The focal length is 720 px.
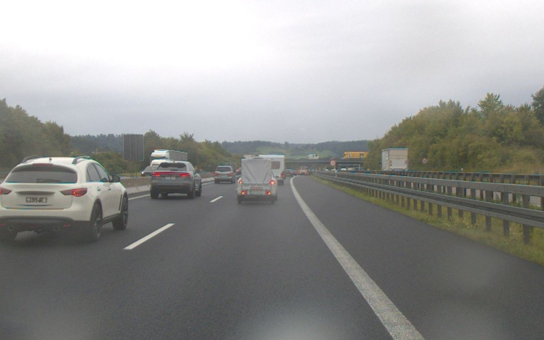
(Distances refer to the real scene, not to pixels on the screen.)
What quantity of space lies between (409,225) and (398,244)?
4829 millimetres

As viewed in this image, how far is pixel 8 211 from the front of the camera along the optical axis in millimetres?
13201

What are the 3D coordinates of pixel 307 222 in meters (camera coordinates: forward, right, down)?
(19.95, 0.99, 1.37)

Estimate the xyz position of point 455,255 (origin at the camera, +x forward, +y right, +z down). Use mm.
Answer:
(12687, 3229, 1435)

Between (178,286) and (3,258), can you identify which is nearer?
(178,286)

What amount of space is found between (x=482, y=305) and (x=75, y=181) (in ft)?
27.4

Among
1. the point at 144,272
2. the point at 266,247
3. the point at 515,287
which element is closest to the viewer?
the point at 515,287

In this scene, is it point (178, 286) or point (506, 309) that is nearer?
point (506, 309)

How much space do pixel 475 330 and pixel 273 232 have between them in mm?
10437

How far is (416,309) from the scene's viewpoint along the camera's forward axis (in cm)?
789

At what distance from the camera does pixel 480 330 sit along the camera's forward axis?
6.83 metres

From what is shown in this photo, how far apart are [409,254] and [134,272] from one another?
5.08 metres

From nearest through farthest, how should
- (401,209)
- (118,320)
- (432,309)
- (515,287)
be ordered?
(118,320) < (432,309) < (515,287) < (401,209)

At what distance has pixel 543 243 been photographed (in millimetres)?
15220

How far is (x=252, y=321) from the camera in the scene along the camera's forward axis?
7212mm

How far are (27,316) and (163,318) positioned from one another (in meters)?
1.38

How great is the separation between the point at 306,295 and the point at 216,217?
1309cm

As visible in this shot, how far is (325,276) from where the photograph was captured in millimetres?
10109

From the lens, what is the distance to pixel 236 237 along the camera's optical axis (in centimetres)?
1598

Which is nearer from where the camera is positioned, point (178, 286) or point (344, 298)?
point (344, 298)

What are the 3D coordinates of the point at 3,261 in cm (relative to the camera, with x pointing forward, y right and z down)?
(1150, -423, 138)

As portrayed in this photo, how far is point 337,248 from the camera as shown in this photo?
45.0ft

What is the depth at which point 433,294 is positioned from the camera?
8.69 meters
